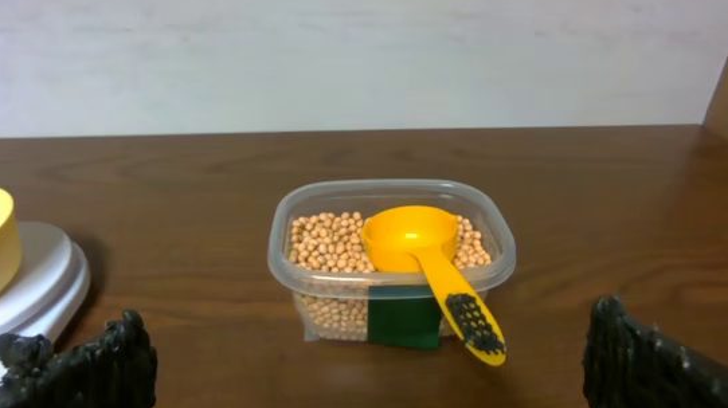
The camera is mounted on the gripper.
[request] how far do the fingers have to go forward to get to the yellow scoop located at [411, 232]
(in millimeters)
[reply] 208 mm
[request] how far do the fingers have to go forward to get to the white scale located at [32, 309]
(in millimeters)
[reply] 156 mm
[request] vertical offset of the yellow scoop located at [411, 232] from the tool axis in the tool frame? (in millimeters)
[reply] 84 mm down
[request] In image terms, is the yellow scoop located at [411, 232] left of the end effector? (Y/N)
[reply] N
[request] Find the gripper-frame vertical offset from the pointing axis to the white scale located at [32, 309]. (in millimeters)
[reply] 114 mm down
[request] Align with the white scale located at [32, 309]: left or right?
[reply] Left
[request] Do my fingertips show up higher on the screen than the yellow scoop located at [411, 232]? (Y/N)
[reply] N
